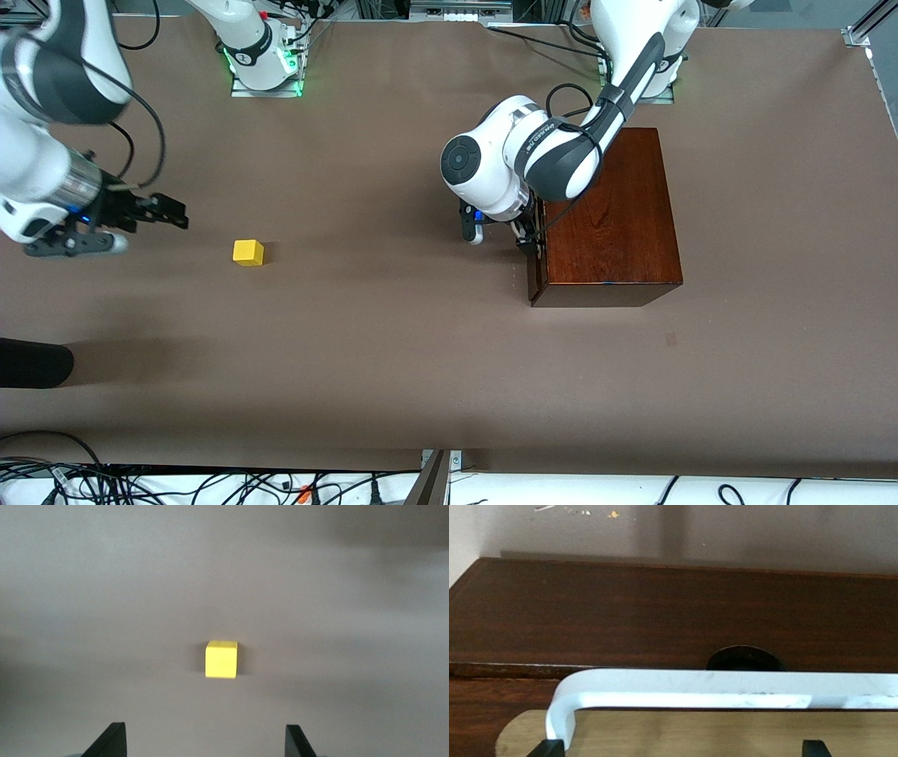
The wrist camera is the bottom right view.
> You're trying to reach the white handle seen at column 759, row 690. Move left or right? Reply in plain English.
Right, as far as I can tell.
